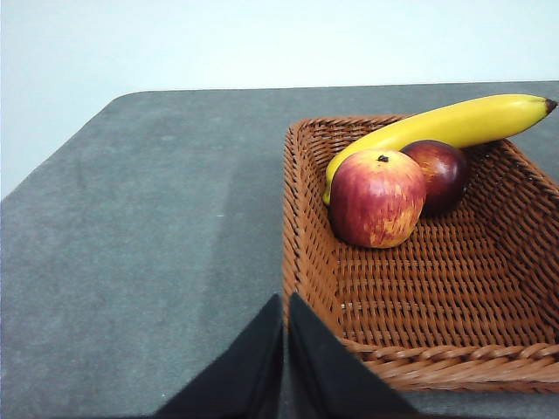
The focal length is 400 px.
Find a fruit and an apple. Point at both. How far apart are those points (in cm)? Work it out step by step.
Fruit: at (377, 202), depth ≈ 27.7 cm
Apple: at (443, 163), depth ≈ 32.2 cm
Difference across the image ≈ 7.1 cm
Depth difference = 32.2 − 27.7 = 4.5 cm
Distance = √(difference across the image² + depth difference²) = √(7.1² + 4.5²) = 8.4 cm
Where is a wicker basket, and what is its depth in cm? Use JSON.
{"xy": [451, 309], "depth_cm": 26.2}
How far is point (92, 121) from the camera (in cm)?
59.8
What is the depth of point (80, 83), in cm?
69.8
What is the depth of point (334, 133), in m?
0.423
